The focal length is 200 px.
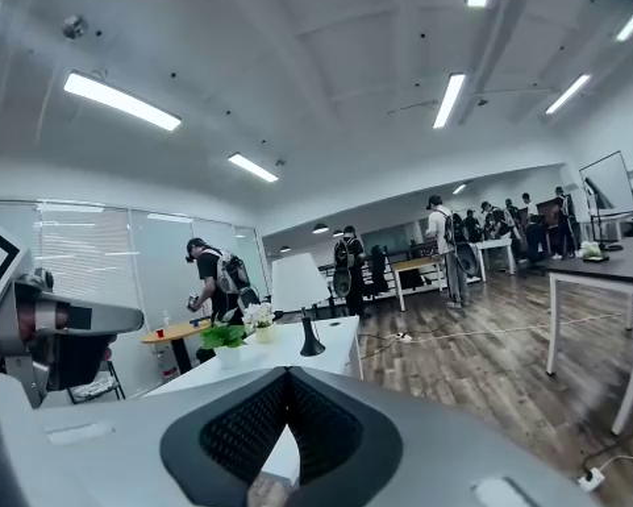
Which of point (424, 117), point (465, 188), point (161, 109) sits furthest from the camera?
point (465, 188)

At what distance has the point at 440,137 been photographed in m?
3.430

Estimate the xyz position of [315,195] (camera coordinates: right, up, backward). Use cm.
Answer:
(-1.8, 127.7, -433.1)

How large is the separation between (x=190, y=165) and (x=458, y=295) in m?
4.826

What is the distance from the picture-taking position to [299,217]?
448.9cm

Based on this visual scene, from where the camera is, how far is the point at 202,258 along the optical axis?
1.587 m

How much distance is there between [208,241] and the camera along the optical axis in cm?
315.8

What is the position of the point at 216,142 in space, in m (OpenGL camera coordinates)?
(-1.668, 1.946, -2.967)

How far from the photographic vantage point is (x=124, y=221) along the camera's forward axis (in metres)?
1.821

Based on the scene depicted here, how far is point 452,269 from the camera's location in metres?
2.594

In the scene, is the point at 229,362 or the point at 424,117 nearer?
the point at 229,362

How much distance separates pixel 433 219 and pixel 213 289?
2.866 meters

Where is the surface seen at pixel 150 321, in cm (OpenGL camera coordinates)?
(-201.4, -81.1, -185.3)

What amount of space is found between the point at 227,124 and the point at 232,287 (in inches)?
106.37

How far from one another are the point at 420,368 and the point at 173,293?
3.011 metres

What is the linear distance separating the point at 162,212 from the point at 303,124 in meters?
2.740

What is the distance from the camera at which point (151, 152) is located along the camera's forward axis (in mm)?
2306

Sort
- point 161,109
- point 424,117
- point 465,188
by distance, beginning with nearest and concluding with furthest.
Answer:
point 161,109
point 424,117
point 465,188

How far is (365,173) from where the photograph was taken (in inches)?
156.20

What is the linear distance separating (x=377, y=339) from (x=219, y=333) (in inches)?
82.99

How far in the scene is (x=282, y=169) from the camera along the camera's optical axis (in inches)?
172.80

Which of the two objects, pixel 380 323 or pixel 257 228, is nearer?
pixel 380 323

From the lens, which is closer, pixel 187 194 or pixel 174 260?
pixel 174 260
